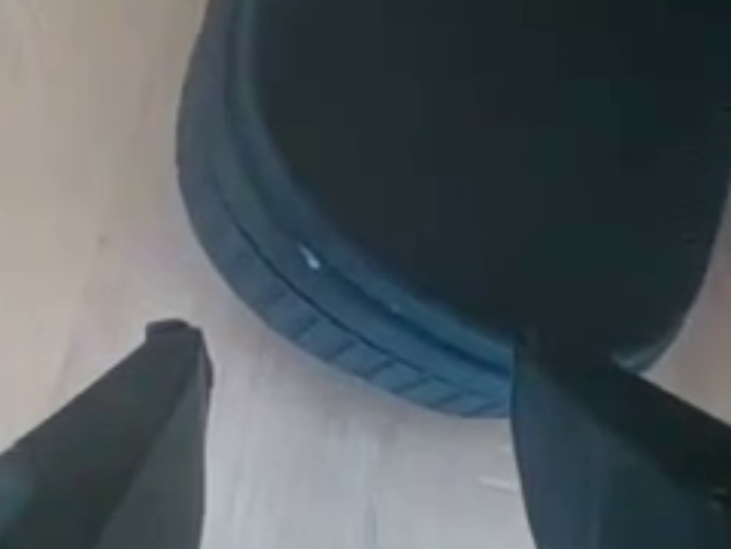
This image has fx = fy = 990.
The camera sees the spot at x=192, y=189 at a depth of 13 centimetres.
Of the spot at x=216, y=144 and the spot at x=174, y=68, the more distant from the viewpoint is the spot at x=174, y=68.
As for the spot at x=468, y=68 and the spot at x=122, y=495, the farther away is the spot at x=468, y=68.
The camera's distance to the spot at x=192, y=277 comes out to 14 centimetres.
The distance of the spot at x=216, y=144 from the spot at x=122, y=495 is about 7 centimetres.
